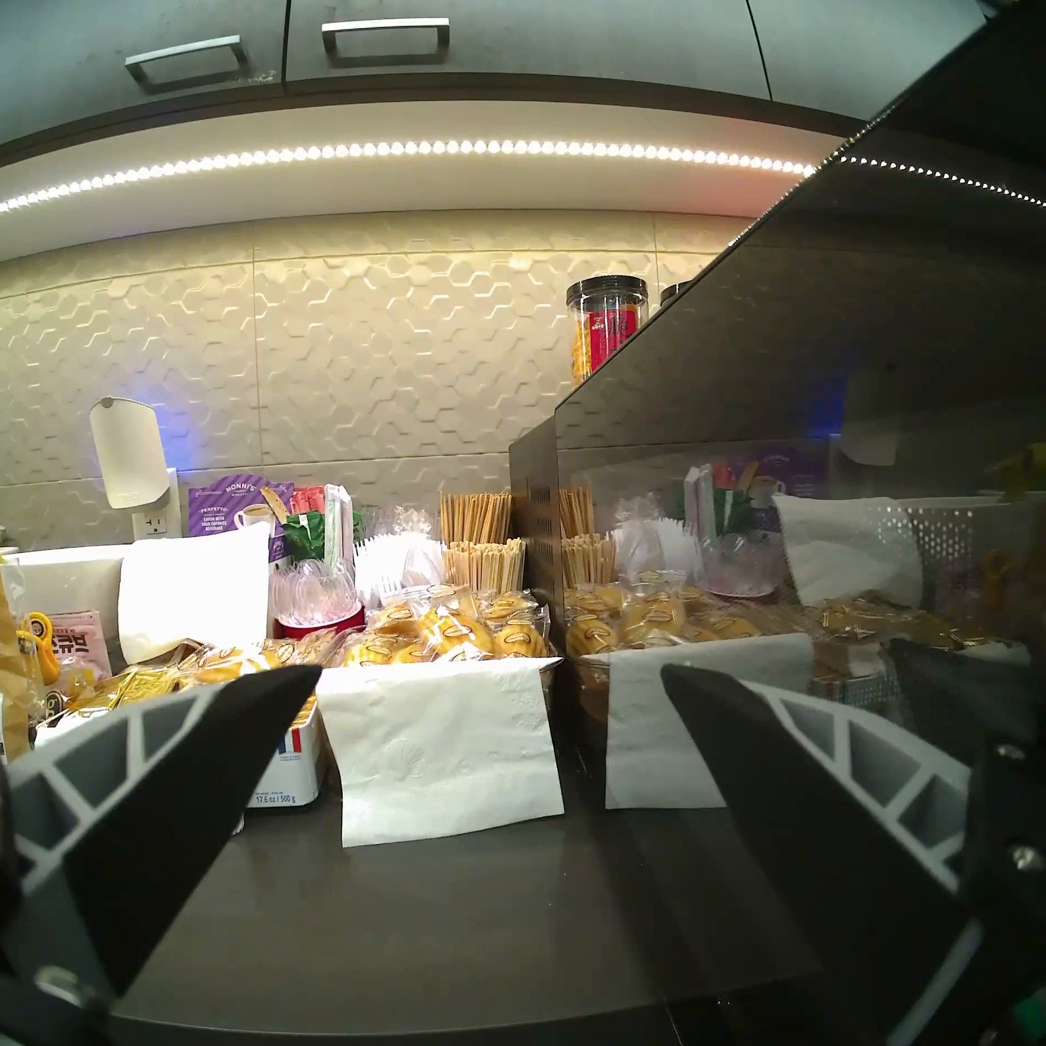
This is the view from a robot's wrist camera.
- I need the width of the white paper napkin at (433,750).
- The white paper napkin at (433,750) has a width of 0.159 m.
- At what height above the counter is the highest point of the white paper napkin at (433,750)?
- Measured up from the counter, the highest point of the white paper napkin at (433,750) is at 0.107 m.
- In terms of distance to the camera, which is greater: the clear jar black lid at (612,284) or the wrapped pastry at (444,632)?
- Depth comparison of the clear jar black lid at (612,284) and the wrapped pastry at (444,632): the farther is the clear jar black lid.
